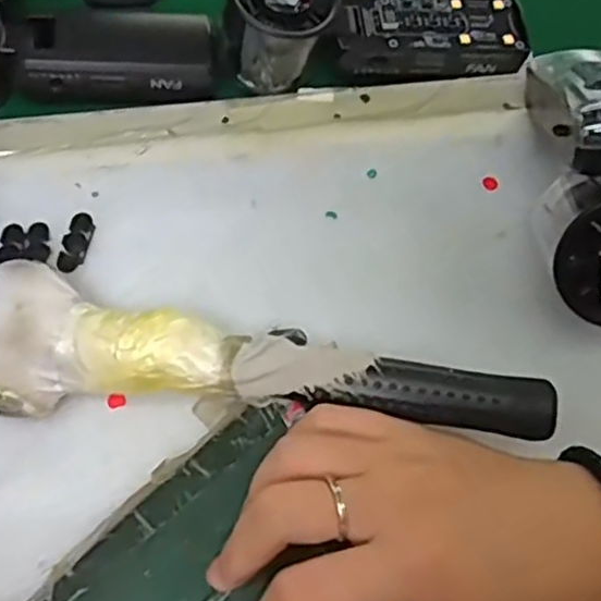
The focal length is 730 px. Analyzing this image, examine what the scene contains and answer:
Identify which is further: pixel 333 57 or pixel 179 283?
pixel 333 57

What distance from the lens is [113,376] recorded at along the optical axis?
0.28 m

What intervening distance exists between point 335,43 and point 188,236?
0.13 metres

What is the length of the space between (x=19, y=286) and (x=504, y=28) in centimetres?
28.6

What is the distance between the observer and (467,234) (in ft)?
1.17

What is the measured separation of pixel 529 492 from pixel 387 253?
13.2 centimetres

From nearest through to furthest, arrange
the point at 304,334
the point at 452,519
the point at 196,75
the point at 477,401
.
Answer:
the point at 452,519 < the point at 477,401 < the point at 304,334 < the point at 196,75

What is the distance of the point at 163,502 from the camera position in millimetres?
275

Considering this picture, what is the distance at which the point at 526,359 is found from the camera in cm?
34.0

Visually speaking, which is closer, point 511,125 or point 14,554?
point 14,554

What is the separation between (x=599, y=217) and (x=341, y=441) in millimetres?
138

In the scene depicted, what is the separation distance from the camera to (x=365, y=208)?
0.35 m

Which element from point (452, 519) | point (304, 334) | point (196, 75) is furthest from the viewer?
point (196, 75)

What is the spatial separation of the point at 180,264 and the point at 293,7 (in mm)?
141

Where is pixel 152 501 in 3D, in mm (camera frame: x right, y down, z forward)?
(-56, 74, 275)

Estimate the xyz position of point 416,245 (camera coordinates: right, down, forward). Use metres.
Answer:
(0.056, -0.027, 0.354)

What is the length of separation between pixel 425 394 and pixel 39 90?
0.25 meters

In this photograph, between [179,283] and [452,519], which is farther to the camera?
[179,283]

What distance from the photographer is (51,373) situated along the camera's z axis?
0.924 ft

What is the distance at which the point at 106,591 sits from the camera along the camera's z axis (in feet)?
0.85

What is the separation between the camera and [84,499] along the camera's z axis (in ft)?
0.97

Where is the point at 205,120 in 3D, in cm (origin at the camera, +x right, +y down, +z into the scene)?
(-5.0, -9.5, 37.4)

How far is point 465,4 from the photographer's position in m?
0.40
